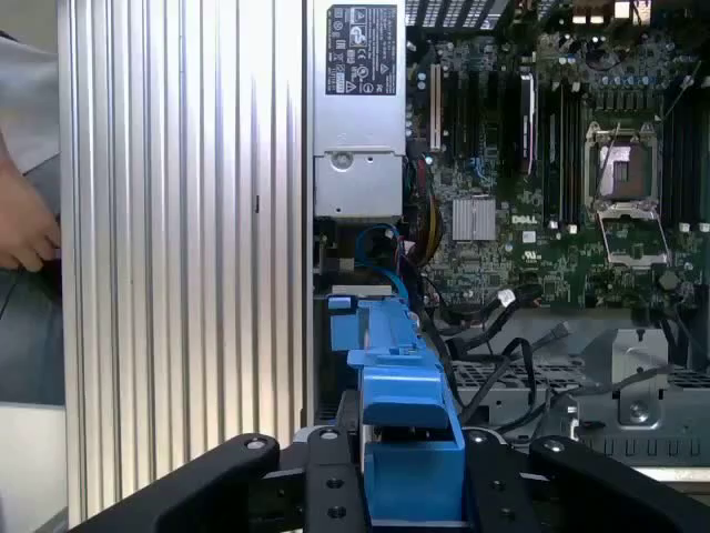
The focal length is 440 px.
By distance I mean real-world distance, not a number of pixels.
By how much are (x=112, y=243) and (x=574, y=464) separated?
1.671ft

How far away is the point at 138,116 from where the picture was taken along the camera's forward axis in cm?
47.8

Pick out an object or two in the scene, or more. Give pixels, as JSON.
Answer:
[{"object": "bright blue carrier", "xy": [388, 355]}, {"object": "blue cable", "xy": [386, 274]}]

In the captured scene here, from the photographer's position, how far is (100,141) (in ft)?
1.57

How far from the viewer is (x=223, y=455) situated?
0.10 m

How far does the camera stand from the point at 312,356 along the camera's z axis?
0.31m

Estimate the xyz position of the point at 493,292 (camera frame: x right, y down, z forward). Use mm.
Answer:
(143, 22, 457)

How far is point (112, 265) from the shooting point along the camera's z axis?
1.600 feet

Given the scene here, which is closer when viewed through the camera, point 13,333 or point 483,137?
point 483,137

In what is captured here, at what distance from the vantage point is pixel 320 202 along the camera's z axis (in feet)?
1.02

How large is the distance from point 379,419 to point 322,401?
0.984ft

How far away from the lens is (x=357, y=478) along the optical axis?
0.09m

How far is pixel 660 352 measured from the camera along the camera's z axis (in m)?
0.38

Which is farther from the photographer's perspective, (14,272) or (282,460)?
(14,272)

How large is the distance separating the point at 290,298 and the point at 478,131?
266 mm

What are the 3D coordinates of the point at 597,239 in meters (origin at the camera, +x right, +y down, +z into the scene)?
(0.252, -0.034, 0.454)

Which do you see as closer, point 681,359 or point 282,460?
point 282,460

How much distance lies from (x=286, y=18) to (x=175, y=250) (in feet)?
0.93
